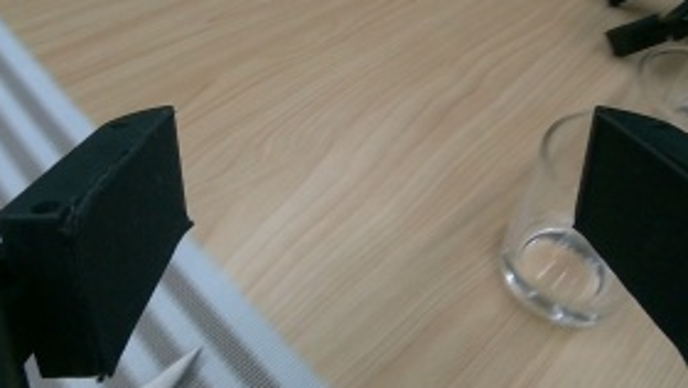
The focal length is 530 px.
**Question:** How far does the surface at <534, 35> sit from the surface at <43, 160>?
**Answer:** 37.5 cm

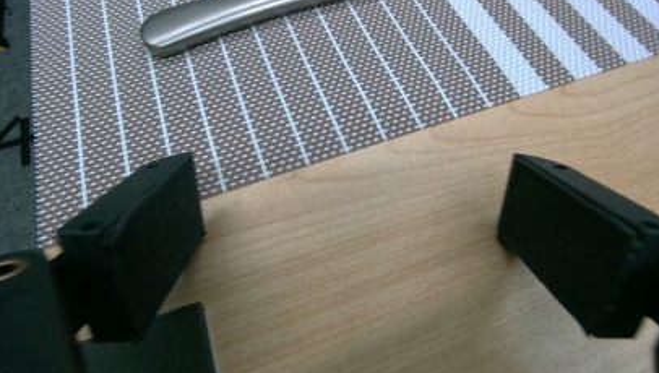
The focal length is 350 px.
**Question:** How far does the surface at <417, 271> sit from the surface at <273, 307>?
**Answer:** 3.9 cm

